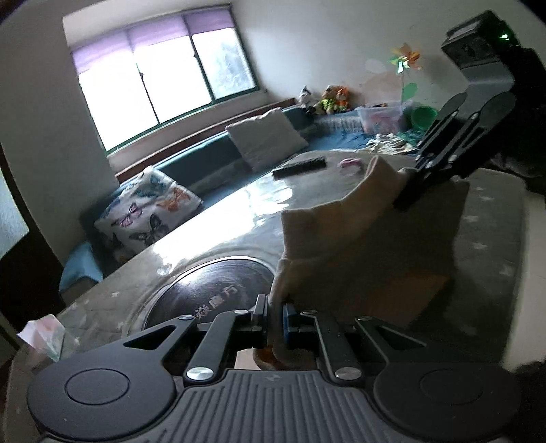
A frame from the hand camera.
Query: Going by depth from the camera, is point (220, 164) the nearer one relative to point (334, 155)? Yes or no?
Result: no
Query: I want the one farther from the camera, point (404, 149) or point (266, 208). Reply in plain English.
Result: Farther: point (404, 149)
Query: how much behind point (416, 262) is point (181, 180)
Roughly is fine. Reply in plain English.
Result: Looks like 1.6 m.
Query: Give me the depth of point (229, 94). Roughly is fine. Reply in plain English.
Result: Estimated at 2.7 m.
